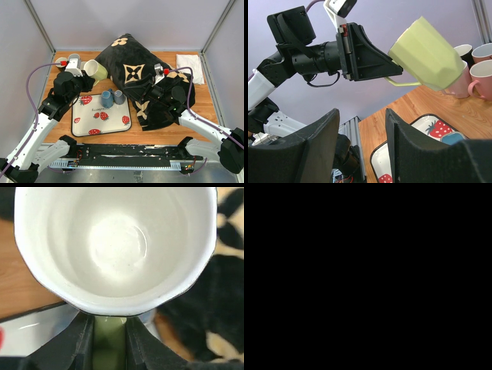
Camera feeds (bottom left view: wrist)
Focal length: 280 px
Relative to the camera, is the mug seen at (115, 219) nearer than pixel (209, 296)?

yes

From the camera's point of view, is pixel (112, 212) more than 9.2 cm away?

yes

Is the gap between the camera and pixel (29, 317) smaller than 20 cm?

no

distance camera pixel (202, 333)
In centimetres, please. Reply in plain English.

Pixel (202, 333) sits 41.1 cm from the camera.

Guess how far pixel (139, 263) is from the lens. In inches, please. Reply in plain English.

In this image, the depth of pixel (139, 263) is roughly 5.4 in.

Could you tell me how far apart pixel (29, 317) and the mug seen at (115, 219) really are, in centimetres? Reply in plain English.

The distance from pixel (29, 317) to the mug seen at (115, 219) is 30.4 cm.

